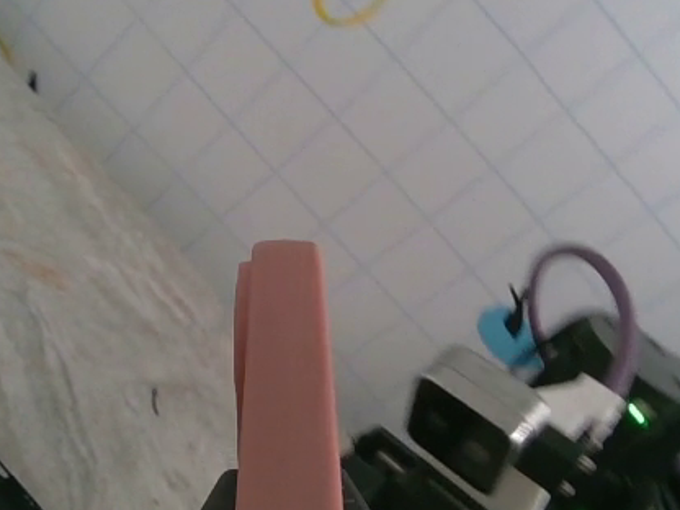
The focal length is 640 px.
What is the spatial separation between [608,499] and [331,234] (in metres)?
0.427

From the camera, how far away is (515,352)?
0.708 meters

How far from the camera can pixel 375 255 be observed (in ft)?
2.293

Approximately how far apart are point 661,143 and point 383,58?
0.267m

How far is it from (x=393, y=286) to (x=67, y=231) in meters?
0.343

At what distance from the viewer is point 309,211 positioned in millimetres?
695

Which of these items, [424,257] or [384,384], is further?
[384,384]

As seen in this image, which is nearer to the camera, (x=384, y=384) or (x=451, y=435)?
(x=451, y=435)

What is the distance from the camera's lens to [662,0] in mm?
583

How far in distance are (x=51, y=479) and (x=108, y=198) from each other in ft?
1.024

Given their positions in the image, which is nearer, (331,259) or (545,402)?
(545,402)

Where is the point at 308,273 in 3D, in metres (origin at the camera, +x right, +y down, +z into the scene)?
(-0.005, 0.003, 0.099)

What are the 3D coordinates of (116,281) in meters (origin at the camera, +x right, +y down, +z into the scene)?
(-0.196, 0.024, 0.546)

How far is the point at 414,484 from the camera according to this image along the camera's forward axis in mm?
257

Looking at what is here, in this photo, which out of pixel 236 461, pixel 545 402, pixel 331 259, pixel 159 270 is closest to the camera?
pixel 545 402

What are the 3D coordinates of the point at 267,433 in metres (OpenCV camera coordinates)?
(-0.009, 0.022, 0.078)

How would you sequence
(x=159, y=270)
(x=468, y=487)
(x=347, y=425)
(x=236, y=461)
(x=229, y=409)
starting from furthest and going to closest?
(x=347, y=425), (x=159, y=270), (x=229, y=409), (x=236, y=461), (x=468, y=487)

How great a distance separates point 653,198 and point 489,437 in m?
0.494

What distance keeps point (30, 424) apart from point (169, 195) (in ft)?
1.213

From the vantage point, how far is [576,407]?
232 millimetres

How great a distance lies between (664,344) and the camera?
0.681 meters

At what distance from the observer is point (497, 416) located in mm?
220

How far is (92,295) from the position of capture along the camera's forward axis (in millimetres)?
510
